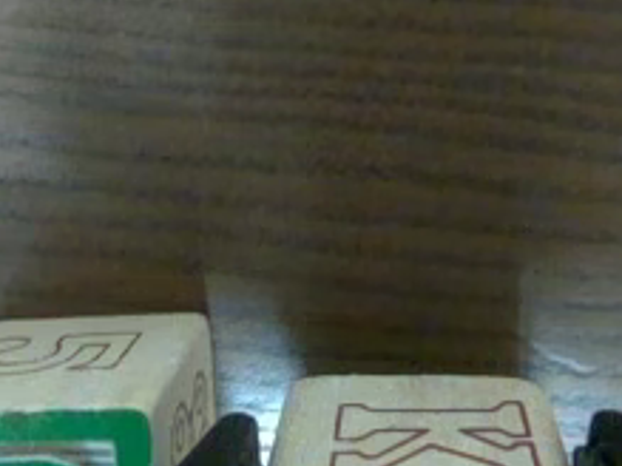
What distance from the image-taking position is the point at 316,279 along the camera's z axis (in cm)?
12.2

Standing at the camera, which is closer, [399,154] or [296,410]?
[296,410]

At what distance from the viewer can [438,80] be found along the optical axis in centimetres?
11.5

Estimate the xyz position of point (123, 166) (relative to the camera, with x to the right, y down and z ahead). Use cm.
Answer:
(-2.4, -0.9, 12.1)

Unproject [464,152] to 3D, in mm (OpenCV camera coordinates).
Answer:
(20, -10, 117)

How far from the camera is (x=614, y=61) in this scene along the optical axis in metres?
0.11

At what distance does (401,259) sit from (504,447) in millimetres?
38

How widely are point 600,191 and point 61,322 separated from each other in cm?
7.1

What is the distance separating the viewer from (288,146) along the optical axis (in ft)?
0.39

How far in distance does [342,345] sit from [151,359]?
0.03m

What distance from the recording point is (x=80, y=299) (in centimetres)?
12.5

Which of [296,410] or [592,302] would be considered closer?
[296,410]

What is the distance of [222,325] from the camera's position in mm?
124

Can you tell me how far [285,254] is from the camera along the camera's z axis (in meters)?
0.12

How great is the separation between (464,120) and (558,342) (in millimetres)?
32

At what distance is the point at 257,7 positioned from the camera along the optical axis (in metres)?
0.12

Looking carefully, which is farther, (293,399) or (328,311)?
(328,311)

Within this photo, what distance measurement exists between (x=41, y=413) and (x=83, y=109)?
0.04 metres

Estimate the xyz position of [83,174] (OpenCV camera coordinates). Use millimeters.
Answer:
(-29, -8, 121)

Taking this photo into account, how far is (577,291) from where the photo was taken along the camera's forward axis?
11.9 cm
